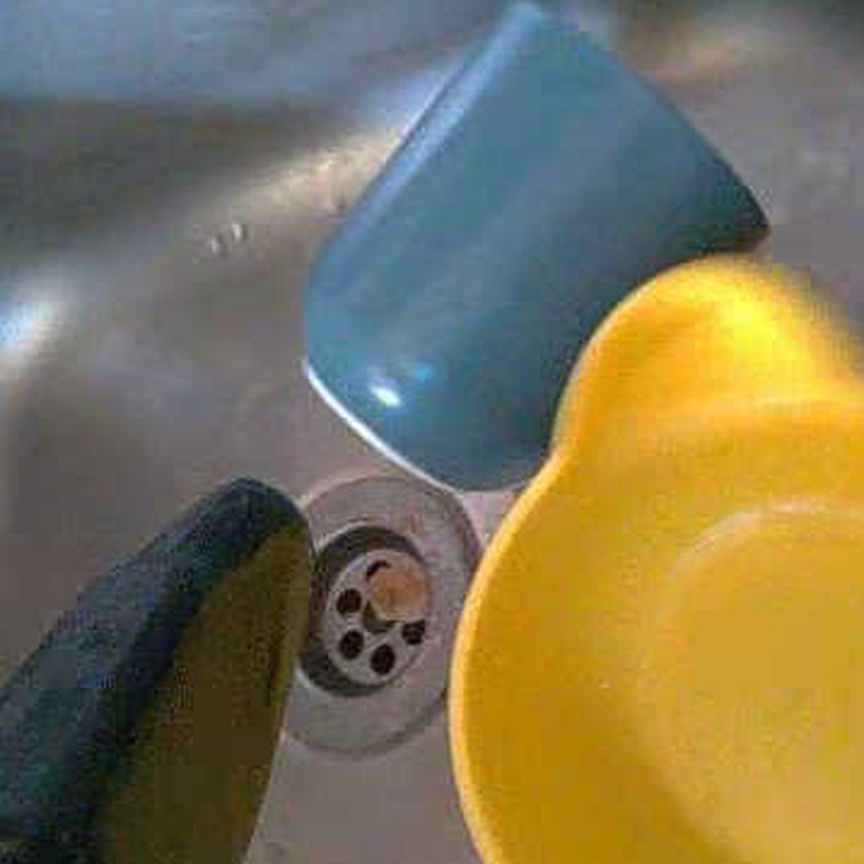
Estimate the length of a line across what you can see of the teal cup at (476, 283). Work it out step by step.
True size: about 9.8 cm
Opposite edges: (345, 418), (659, 97)
Size in pixels = sqrt((659 - 345)^2 + (418 - 97)^2) = 449 px
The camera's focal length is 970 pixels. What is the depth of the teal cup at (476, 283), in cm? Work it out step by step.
Distance = focal length * true size / size in pixels = 970 * 9.8 / 449 = 21.2 cm
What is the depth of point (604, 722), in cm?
18.2
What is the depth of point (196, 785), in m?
0.070
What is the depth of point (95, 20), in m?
0.250
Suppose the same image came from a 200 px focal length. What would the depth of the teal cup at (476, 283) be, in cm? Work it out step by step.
Distance = focal length * true size / size in pixels = 200 * 9.8 / 449 = 4.4 cm
